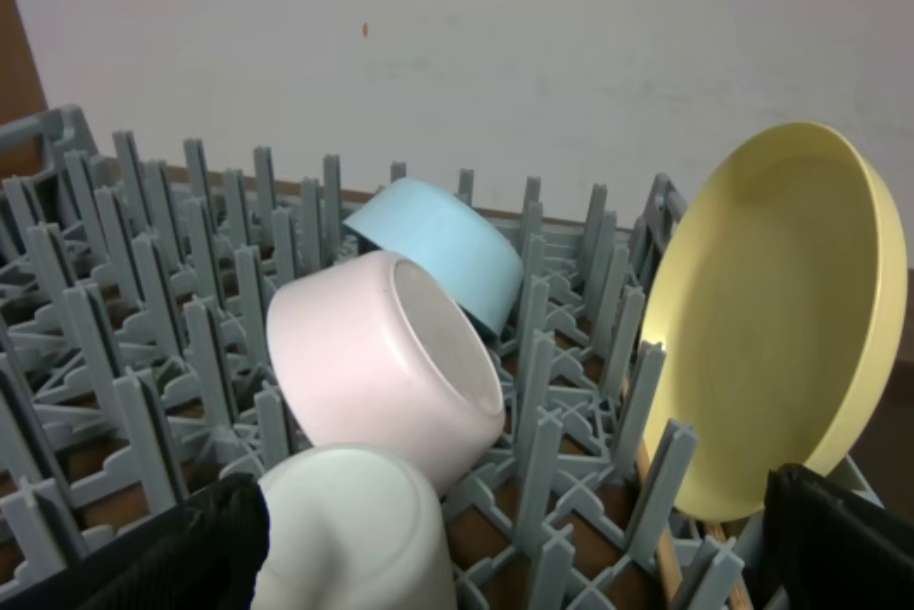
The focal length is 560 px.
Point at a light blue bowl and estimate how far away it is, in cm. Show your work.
Pixel: (448, 247)
Endpoints: (377, 194), (515, 300)
Span in the image = √((515 − 377)² + (300 − 194)²) = 174 px
True span ≈ 10.1 cm
Depth = focal length × true span / span in the image = 560 × 10.1 / 174 = 32.5 cm
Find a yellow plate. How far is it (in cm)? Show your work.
Pixel: (783, 317)
Endpoints: (707, 522), (837, 132)
Span in the image = √((837 − 707)² + (522 − 132)²) = 411 px
True span ≈ 17.2 cm
Depth = focal length × true span / span in the image = 560 × 17.2 / 411 = 23.4 cm
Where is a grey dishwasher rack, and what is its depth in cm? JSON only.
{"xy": [161, 299], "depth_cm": 31.8}
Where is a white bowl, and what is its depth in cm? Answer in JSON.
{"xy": [386, 377], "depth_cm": 20.2}
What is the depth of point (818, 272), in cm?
24.0
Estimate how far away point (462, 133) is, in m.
0.58
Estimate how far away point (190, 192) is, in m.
0.45
